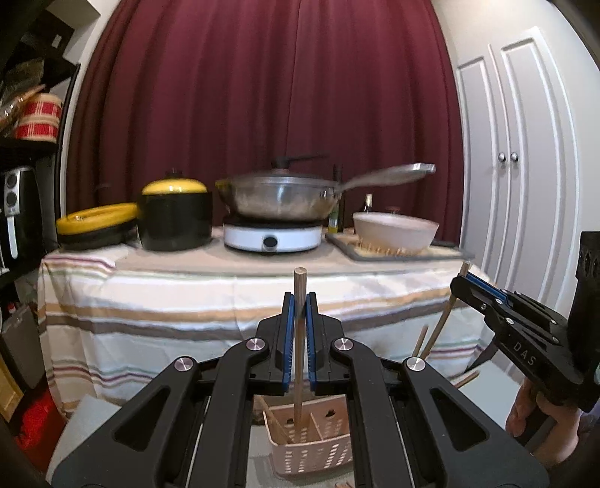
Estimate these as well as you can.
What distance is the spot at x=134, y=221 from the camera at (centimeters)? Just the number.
53.6
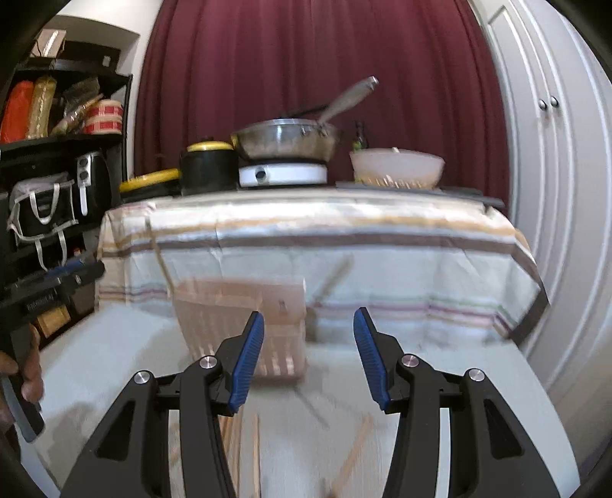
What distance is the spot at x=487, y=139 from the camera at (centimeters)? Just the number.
57.8
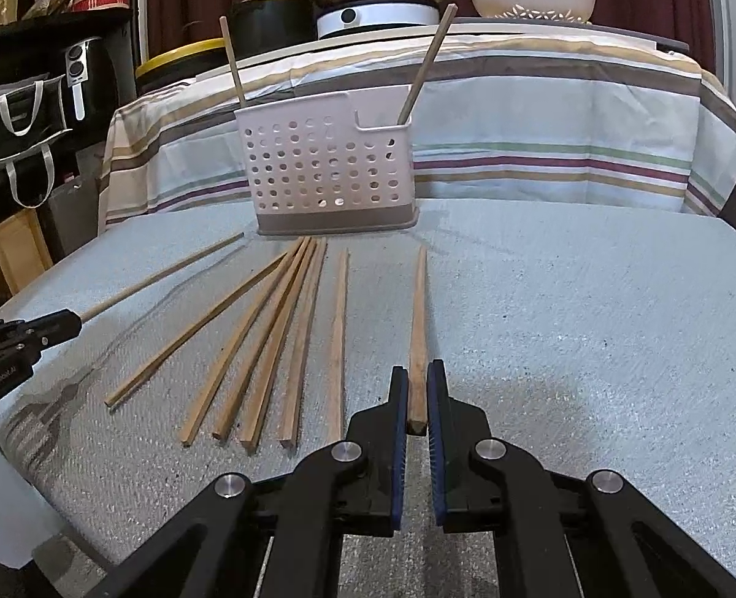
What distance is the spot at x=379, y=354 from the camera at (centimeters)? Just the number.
22.0
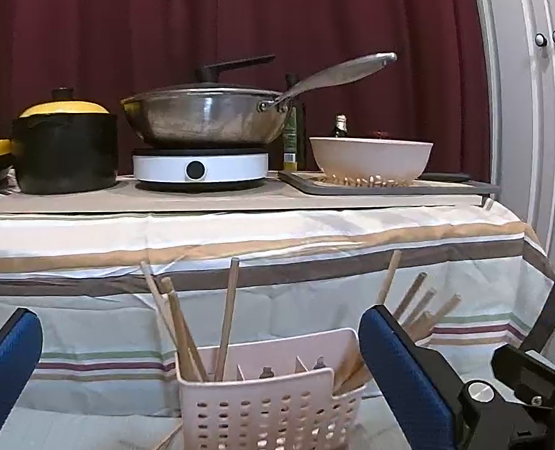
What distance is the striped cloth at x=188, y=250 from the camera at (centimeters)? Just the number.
51.0
